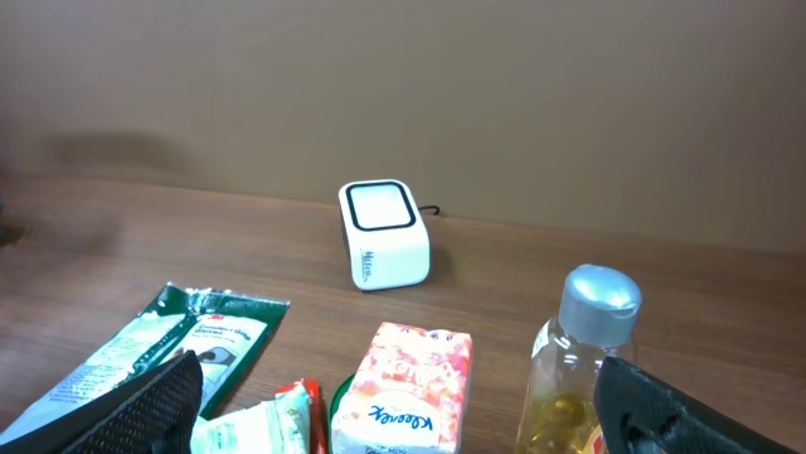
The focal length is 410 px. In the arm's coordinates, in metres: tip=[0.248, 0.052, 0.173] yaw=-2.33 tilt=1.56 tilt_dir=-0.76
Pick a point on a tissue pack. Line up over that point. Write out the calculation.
Tissue pack: at (409, 391)
Where the gripper would land: below the picture
Error right in the picture: about 0.005 m
Error up in the picture: about 0.064 m
Picture right, in the arm's axes = (cos(yaw), sin(yaw)) = (cos(-2.33), sin(-2.33)) = (-0.688, -0.725)
Picture up, in the arm's axes = (-sin(yaw), cos(yaw)) = (0.725, -0.688)
Move = error right * picture right + error up * picture up = 0.005 * (-0.688, -0.725) + 0.064 * (0.725, -0.688) = (0.043, -0.048) m
Target = tip + move = (0.248, 0.052) + (0.043, -0.048) = (0.291, 0.004) m
Length of the move = sqrt(0.043^2 + (-0.048)^2) = 0.064 m
Lined up before the move (within 0.02 m)? 0.064 >= 0.02, so no
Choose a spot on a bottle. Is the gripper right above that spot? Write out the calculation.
Bottle: at (582, 366)
Where the gripper would land: below the picture
Error right in the picture: about 0.081 m
Error up in the picture: about 0.066 m
Picture right, in the arm's axes = (cos(yaw), sin(yaw)) = (cos(-2.33), sin(-2.33)) = (-0.688, -0.725)
Picture up, in the arm's axes = (-sin(yaw), cos(yaw)) = (0.725, -0.688)
Move = error right * picture right + error up * picture up = 0.081 * (-0.688, -0.725) + 0.066 * (0.725, -0.688) = (-0.008, -0.104) m
Target = tip + move = (0.248, 0.052) + (-0.008, -0.104) = (0.240, -0.052) m
Length of the move = sqrt((-0.008)^2 + (-0.104)^2) = 0.104 m
Lined up (within 0.02 m)? 0.104 >= 0.02, so no
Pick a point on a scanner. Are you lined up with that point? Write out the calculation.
Scanner: at (382, 233)
Where the gripper would land: below the picture
Error right in the picture: about -0.018 m
Error up in the picture: about 0.330 m
Picture right, in the arm's axes = (cos(yaw), sin(yaw)) = (cos(-2.33), sin(-2.33)) = (-0.688, -0.725)
Picture up, in the arm's axes = (-sin(yaw), cos(yaw)) = (0.725, -0.688)
Move = error right * picture right + error up * picture up = -0.018 * (-0.688, -0.725) + 0.330 * (0.725, -0.688) = (0.252, -0.214) m
Target = tip + move = (0.248, 0.052) + (0.252, -0.214) = (0.500, -0.162) m
Length of the move = sqrt(0.252^2 + (-0.214)^2) = 0.331 m
Lined up (within 0.02 m)? 0.331 >= 0.02, so no
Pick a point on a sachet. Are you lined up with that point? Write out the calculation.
Sachet: at (272, 423)
Where the gripper would land: below the picture
Error right in the picture: about -0.079 m
Error up in the picture: about 0.111 m
Picture right, in the arm's axes = (cos(yaw), sin(yaw)) = (cos(-2.33), sin(-2.33)) = (-0.688, -0.725)
Picture up, in the arm's axes = (-sin(yaw), cos(yaw)) = (0.725, -0.688)
Move = error right * picture right + error up * picture up = -0.079 * (-0.688, -0.725) + 0.111 * (0.725, -0.688) = (0.135, -0.019) m
Target = tip + move = (0.248, 0.052) + (0.135, -0.019) = (0.383, 0.033) m
Length of the move = sqrt(0.135^2 + (-0.019)^2) = 0.136 m
Lined up (within 0.02 m)? 0.136 >= 0.02, so no
